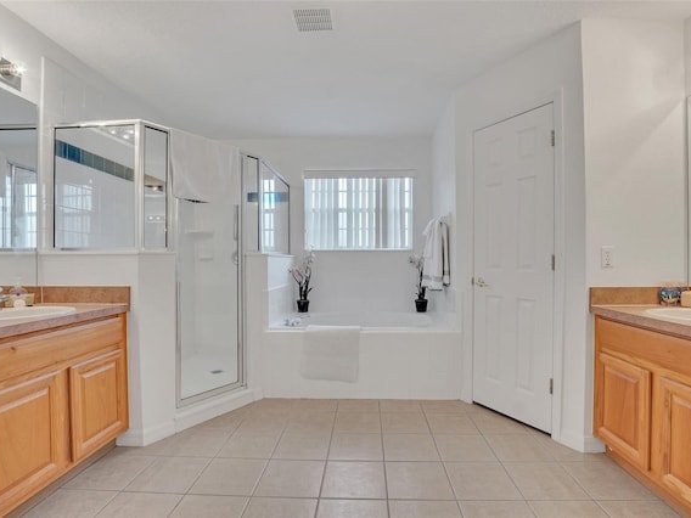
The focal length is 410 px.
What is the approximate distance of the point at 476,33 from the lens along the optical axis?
2349mm

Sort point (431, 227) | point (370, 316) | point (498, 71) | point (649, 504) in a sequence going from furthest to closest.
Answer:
point (370, 316), point (431, 227), point (498, 71), point (649, 504)

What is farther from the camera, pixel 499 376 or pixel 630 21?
pixel 499 376

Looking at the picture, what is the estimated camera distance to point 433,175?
4.23 m

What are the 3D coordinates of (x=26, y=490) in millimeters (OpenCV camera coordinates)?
(-1292, 939, 1702)

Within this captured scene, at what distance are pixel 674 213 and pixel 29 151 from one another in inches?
143

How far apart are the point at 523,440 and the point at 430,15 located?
2.47 meters

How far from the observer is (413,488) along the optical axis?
192 centimetres

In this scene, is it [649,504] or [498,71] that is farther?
[498,71]

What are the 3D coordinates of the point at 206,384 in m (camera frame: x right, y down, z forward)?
(-0.96, 0.87, 2.86)

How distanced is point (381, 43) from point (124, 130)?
1.63 m

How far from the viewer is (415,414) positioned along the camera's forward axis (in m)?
2.79

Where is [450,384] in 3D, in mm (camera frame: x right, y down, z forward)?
(791, 943, 3040)

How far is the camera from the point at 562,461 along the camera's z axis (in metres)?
2.14

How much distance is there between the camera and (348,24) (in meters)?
2.29

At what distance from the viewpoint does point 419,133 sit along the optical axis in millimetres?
4161

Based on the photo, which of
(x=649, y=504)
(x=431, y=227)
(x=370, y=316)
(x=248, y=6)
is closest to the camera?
(x=649, y=504)

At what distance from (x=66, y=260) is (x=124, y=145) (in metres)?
0.76

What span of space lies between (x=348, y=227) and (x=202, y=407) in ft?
7.92

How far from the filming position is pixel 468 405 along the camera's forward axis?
2.93 m

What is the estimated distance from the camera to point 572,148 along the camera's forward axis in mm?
2278

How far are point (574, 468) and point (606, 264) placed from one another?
1.09 meters

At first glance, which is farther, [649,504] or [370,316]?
[370,316]
